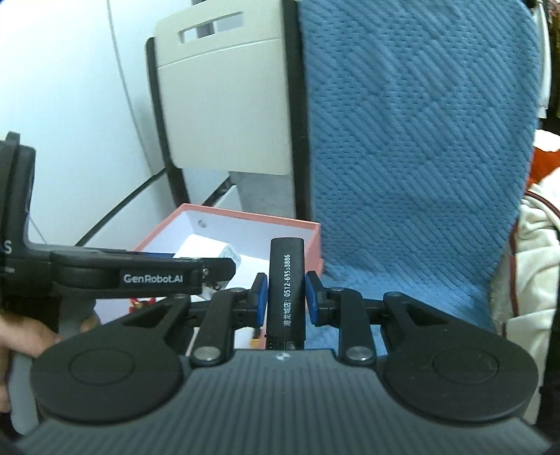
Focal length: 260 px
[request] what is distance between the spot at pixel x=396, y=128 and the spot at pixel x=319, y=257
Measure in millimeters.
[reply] It's about 257 millimeters.
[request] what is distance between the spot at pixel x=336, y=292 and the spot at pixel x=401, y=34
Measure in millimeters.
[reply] It's about 338 millimeters.
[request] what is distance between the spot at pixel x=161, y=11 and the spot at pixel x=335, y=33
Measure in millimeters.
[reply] It's about 602 millimeters.
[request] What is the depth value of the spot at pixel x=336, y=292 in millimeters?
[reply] Estimated at 100 millimeters.
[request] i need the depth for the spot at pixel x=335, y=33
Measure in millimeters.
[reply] About 284 millimeters.
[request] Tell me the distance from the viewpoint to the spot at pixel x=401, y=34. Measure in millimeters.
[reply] The camera is 254 millimeters from the spot at pixel x=401, y=34.
